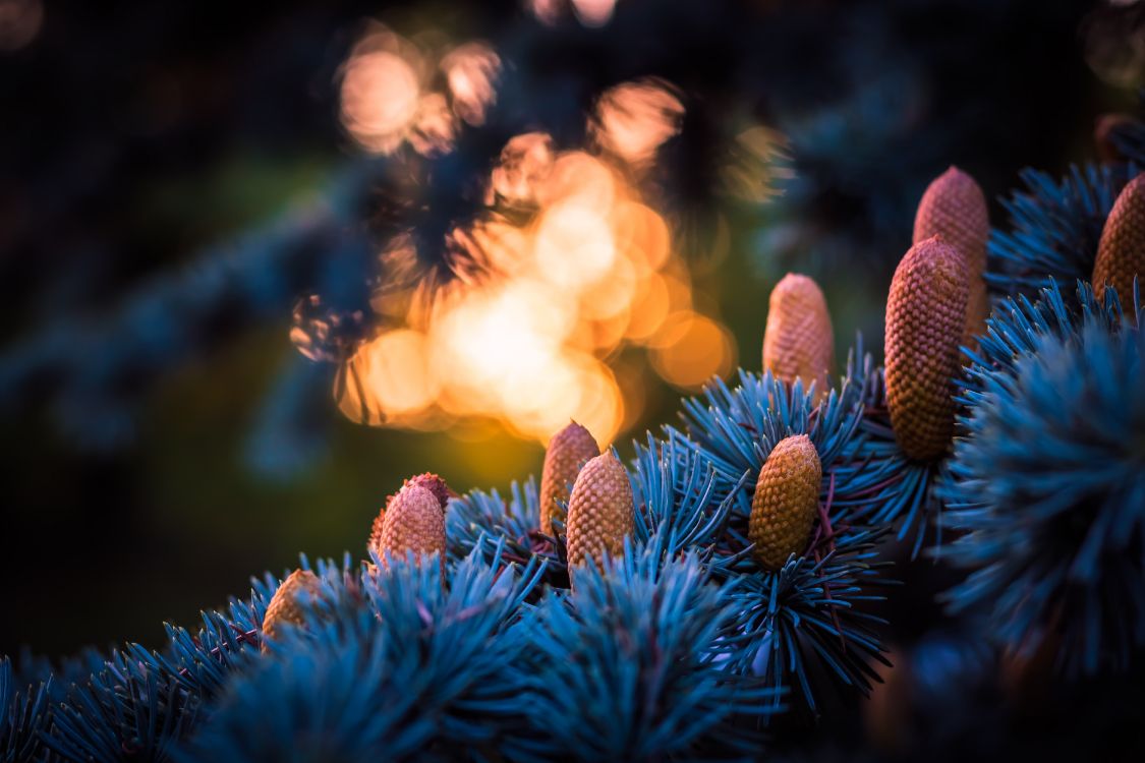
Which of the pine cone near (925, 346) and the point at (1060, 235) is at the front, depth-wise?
The pine cone near (925, 346) is in front.
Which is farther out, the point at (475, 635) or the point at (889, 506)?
the point at (889, 506)
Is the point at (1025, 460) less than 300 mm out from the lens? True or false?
True.
